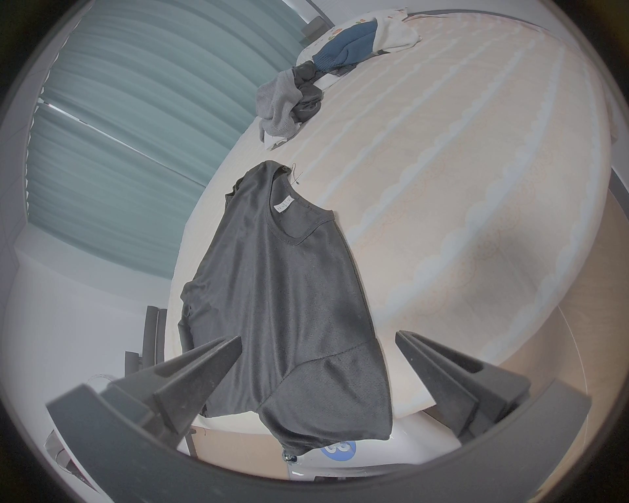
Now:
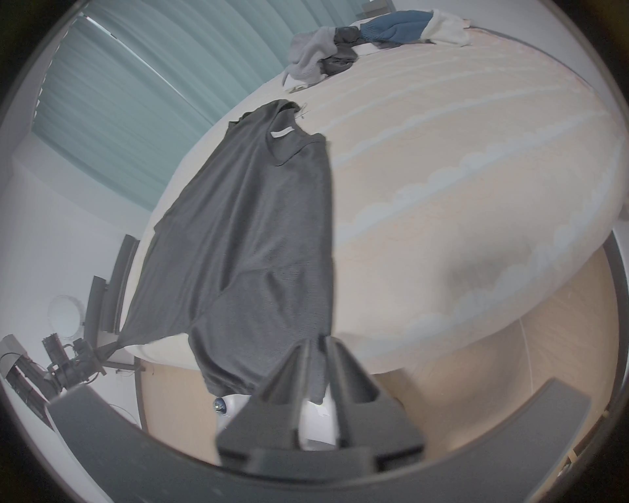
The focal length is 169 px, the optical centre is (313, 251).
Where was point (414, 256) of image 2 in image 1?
[442, 326]
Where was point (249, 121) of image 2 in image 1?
[244, 190]
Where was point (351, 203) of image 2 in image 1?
[378, 284]
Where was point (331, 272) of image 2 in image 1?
[378, 352]
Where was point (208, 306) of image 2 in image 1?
[273, 388]
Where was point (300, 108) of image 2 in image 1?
[290, 170]
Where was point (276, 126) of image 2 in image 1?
[276, 198]
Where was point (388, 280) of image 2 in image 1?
hidden
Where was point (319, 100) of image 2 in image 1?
[306, 158]
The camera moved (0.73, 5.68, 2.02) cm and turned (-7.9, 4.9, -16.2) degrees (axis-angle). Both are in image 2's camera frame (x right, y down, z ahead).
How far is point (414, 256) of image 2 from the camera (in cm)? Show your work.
Match in image 1: (442, 326)
Lens distortion: too large to triangulate
Estimated depth ≈ 8.8 cm
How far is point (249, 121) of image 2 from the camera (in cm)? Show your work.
Match in image 1: (244, 190)
Lens distortion: too large to triangulate
Estimated depth ≈ 30.4 cm
